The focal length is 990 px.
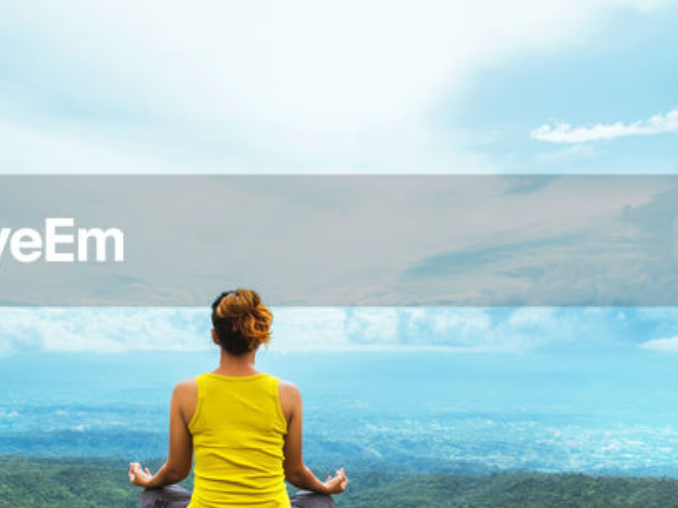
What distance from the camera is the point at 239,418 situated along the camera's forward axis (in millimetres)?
6751

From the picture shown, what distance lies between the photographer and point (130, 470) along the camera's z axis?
7.33 m

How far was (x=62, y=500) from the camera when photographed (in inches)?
2096

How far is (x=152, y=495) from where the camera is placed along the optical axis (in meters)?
7.44

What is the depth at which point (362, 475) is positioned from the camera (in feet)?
214

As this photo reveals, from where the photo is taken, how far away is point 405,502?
51.2 metres

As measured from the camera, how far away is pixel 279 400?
22.5ft

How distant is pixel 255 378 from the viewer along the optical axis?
22.4 feet
